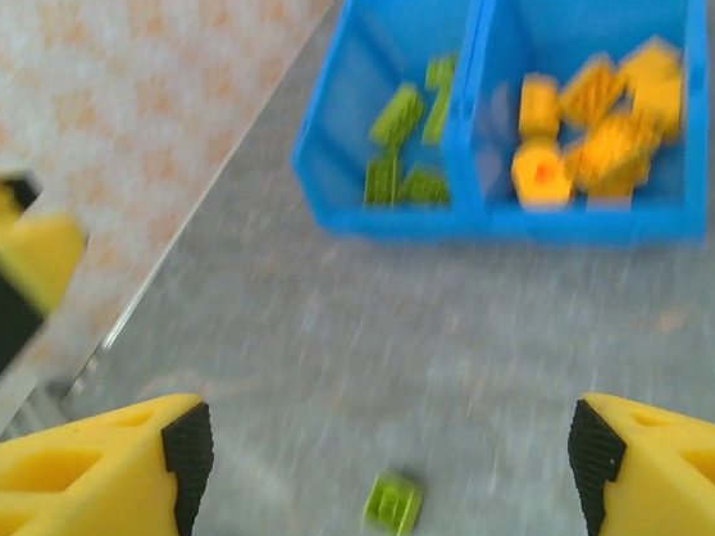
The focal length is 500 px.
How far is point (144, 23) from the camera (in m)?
0.61
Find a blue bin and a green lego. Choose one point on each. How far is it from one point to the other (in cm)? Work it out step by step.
Blue bin: at (541, 4), depth ≈ 45.0 cm
Green lego: at (396, 500), depth ≈ 36.2 cm
Offset in the image plane ≈ 42.1 cm
Depth offset = 45.0 - 36.2 = 8.8 cm
Total distance = √(offset in the image plane² + depth offset²) = √(42.1² + 8.8²) = 43.0 cm
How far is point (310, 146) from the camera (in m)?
0.44
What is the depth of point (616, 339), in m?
0.35
